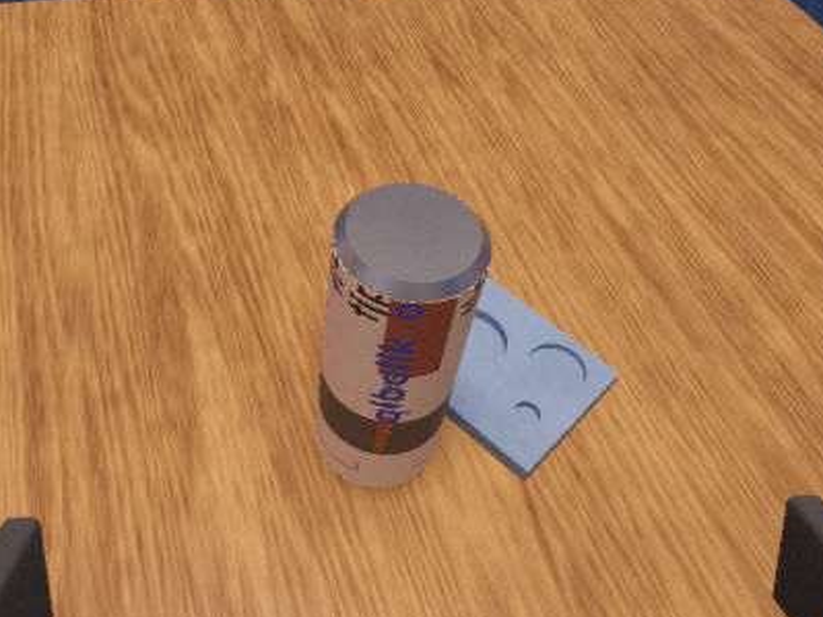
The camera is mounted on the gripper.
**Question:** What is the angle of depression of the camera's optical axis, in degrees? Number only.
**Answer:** 51

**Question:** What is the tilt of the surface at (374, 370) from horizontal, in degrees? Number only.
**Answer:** 90

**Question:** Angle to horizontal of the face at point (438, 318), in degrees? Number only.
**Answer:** 90

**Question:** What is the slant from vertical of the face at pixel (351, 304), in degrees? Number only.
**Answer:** 0

